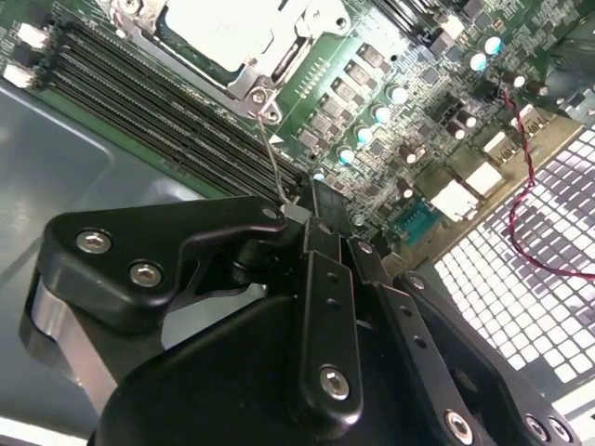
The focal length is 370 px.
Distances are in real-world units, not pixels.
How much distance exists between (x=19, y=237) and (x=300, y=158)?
18.1 centimetres

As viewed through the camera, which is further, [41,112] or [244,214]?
[41,112]

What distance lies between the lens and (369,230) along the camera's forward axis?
0.24 metres

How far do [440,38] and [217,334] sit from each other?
6.45 inches

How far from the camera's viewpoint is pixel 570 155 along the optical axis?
174 millimetres

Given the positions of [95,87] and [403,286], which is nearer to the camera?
[403,286]

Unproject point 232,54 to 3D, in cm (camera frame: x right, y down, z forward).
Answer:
(-3.0, -8.0, 17.6)

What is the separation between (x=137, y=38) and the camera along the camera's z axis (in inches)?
6.82

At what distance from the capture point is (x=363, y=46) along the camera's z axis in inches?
7.24

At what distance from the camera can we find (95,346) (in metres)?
0.06

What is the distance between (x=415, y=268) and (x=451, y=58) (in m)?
0.12

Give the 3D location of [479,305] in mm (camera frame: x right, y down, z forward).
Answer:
(87, 40, 174)

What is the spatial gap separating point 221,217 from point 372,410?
58mm

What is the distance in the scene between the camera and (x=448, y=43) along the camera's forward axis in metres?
0.17

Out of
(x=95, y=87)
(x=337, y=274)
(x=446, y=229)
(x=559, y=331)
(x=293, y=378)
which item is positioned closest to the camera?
(x=293, y=378)

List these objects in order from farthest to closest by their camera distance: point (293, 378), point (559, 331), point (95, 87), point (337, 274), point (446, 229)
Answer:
point (446, 229) > point (95, 87) > point (559, 331) > point (337, 274) > point (293, 378)

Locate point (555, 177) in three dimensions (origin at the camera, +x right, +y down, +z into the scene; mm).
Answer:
(124, -21, 174)

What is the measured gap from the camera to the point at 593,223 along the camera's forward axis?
0.15m

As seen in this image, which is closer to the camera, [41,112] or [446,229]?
[41,112]

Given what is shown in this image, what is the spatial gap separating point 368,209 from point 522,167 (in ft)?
0.28

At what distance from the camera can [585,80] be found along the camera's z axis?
0.596 feet

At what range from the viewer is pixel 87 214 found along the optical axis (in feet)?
0.25

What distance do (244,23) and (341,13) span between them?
46 mm
